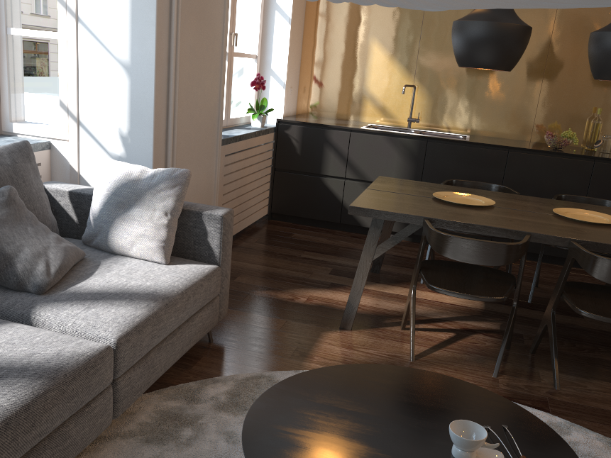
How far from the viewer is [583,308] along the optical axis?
2915 mm

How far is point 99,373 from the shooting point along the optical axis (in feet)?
6.51

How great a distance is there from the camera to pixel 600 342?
11.7 ft

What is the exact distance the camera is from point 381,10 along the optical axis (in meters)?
5.63

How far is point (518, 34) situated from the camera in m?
3.25

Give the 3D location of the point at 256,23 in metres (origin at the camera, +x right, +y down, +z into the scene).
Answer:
(-1.01, -4.24, 13.17)

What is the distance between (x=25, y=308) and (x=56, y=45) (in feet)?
158

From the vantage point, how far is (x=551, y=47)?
17.6 feet

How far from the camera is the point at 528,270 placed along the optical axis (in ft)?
15.9

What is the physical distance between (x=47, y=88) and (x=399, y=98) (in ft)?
60.0

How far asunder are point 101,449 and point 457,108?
14.7 ft

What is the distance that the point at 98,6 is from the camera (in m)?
3.26

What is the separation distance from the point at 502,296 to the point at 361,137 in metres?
2.55

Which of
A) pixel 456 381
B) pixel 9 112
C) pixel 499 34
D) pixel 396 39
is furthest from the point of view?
pixel 396 39

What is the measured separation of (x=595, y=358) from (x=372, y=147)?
2.52 metres

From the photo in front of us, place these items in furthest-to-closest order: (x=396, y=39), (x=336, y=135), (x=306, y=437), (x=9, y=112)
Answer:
(x=396, y=39) → (x=336, y=135) → (x=9, y=112) → (x=306, y=437)

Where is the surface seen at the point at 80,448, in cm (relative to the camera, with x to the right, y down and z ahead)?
(-71, 69, 194)

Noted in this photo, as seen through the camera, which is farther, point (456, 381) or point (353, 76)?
point (353, 76)

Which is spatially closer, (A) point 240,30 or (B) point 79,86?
(B) point 79,86

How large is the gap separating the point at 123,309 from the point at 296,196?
327 cm

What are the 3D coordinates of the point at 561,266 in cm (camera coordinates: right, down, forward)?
(204, 30, 502)

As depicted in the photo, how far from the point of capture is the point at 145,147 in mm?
3367

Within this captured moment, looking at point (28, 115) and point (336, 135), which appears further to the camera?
point (28, 115)
